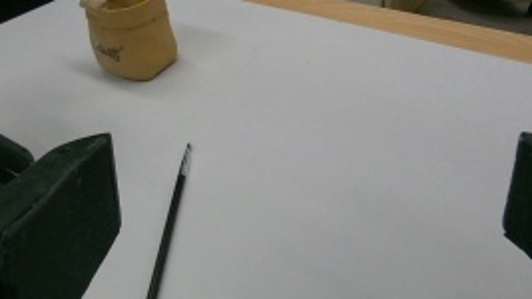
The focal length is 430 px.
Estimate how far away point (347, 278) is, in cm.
24.2
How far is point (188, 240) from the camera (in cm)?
27.2
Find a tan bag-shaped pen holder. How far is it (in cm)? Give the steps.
Location: (134, 40)
Opposite edges: (92, 41), (167, 21)
Size in the image = √((167 - 92)² + (41 - 21)²) = 78 px
Physical size ≈ 7.3 cm
Depth = focal length · physical size / size in the image = 430 · 7.3 / 78 = 40.2 cm
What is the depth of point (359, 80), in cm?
39.4
